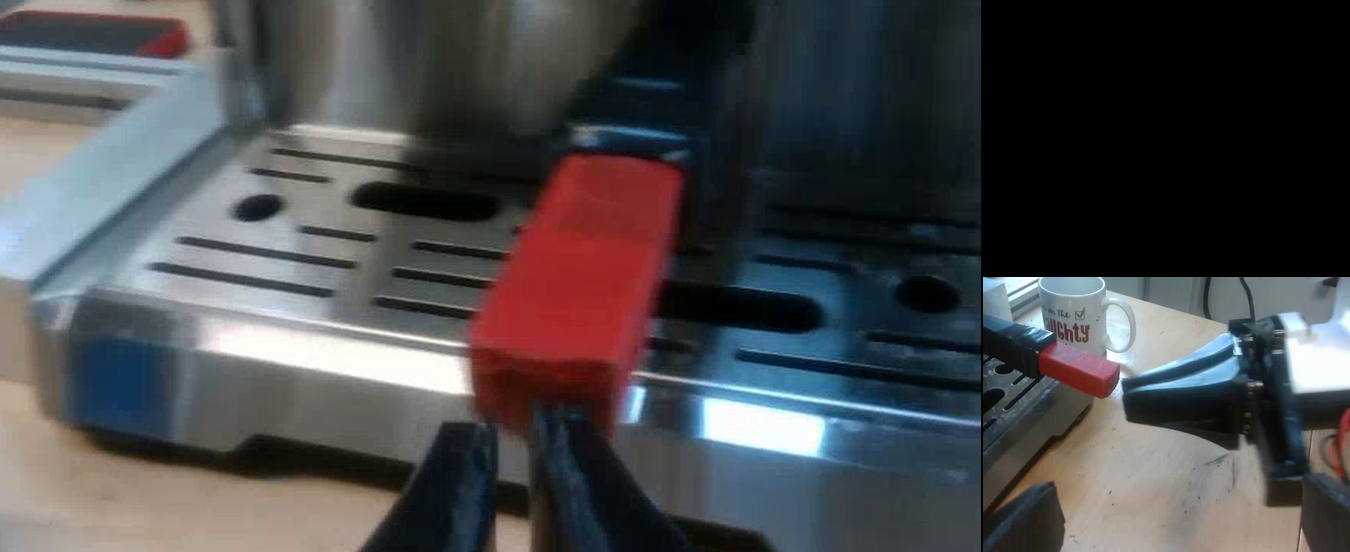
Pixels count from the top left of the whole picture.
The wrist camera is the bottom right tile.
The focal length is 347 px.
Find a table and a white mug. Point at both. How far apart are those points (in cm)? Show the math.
Table: pixel (1155, 506), depth ≈ 32.2 cm
White mug: pixel (1075, 311), depth ≈ 41.9 cm
Gap across the image ≈ 23.3 cm
Depth gap = 41.9 − 32.2 = 9.7 cm
Distance = √(gap across the image² + depth gap²) = √(23.3² + 9.7²) = 25.2 cm
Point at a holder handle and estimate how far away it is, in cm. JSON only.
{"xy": [1008, 337], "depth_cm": 22.5}
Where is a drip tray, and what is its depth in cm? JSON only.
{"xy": [1006, 406], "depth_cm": 31.4}
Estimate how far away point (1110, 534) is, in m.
0.30
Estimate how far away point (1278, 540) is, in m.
0.31
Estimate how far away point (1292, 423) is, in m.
0.15
